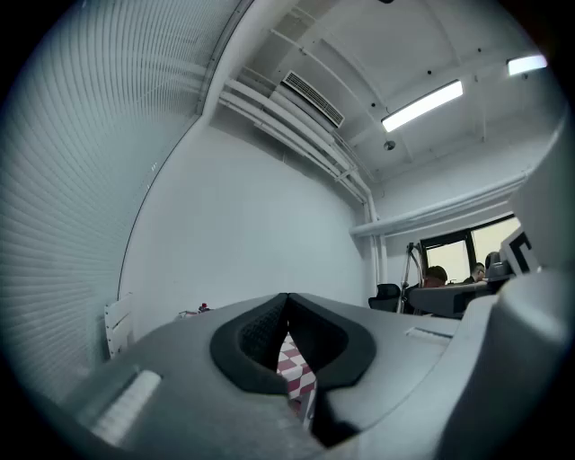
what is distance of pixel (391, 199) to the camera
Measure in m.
2.161 metres.
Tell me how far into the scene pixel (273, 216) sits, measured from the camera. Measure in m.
1.463 metres.
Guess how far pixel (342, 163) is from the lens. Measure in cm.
177.5 centimetres.
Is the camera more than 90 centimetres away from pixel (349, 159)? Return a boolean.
True
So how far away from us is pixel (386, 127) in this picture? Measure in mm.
1178 millimetres.
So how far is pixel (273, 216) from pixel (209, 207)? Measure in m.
0.650 metres.
